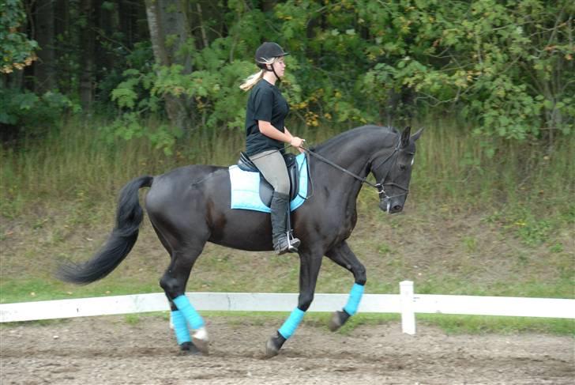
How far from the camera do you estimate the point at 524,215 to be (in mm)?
22859

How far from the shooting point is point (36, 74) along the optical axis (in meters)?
28.8

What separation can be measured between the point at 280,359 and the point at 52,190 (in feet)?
34.5

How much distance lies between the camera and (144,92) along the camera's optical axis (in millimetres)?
28672

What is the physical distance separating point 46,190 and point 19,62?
3.05 metres

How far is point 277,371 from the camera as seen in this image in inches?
552

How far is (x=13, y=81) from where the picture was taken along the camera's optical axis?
26656 millimetres

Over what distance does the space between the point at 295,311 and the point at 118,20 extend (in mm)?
17739

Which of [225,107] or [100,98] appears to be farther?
[100,98]

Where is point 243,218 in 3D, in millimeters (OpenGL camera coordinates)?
(-436, -259, -15227)

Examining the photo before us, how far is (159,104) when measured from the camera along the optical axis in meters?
27.4

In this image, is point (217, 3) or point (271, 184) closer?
point (271, 184)

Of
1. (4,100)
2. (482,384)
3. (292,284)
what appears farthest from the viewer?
(4,100)

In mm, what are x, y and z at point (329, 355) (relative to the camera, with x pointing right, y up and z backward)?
(426, -1639, -15414)

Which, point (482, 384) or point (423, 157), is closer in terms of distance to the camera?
point (482, 384)

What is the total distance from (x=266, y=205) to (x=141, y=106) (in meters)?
10.9

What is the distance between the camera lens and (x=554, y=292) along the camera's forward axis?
19391 millimetres

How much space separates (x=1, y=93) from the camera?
81.0ft

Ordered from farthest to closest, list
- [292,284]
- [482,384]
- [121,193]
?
1. [292,284]
2. [121,193]
3. [482,384]

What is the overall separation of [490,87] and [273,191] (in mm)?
8250

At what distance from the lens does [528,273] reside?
2091 cm

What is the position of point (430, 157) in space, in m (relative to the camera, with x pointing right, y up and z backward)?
(2.27, 0.55, -24.37)

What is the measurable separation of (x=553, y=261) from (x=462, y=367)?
282 inches
